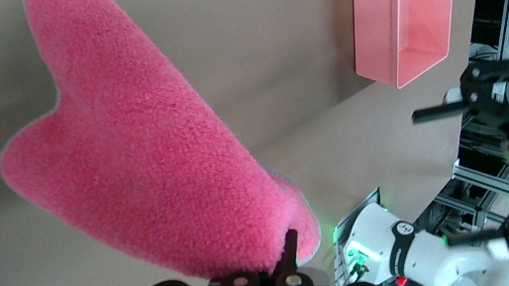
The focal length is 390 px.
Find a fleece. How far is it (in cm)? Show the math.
Position in the image: (131, 160)
Edges: (62, 219), (194, 90)
Size in the image = √((194 - 62)² + (219 - 90)²) = 185 px
Actual size ≈ 7.0 cm
Depth = focal length · actual size / size in the image = 390 · 7.0 / 185 = 14.8 cm
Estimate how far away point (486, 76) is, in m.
0.37
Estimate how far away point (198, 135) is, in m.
0.15
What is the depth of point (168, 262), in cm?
13.8
